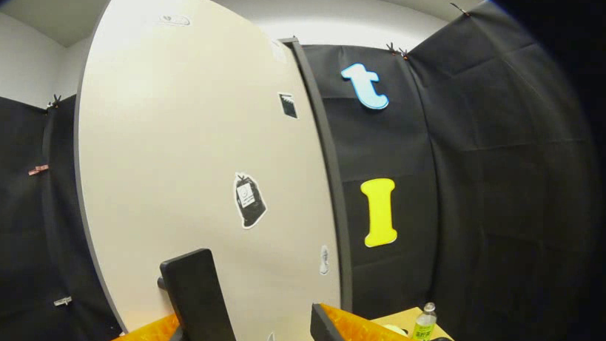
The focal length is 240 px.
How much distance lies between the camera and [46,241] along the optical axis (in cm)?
49.3

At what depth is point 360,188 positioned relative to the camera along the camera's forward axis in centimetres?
90.6

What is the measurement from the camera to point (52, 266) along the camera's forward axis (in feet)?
1.561

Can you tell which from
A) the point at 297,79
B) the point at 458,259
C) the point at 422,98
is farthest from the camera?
the point at 422,98

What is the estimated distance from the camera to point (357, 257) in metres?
0.875

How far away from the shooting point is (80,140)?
0.254 ft

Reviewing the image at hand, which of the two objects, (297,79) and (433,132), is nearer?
(297,79)

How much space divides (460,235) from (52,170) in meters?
1.729

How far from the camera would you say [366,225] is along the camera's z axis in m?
0.894

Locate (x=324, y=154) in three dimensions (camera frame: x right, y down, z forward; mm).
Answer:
(34, -29, 382)

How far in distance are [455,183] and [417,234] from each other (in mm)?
293

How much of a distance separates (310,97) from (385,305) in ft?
3.239

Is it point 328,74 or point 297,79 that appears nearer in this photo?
point 297,79

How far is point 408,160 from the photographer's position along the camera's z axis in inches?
36.91

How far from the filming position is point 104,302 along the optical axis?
22.34 inches

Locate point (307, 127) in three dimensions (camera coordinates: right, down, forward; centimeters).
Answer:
(0.8, -7.2, 35.1)

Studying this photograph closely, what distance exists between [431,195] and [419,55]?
28.61 inches
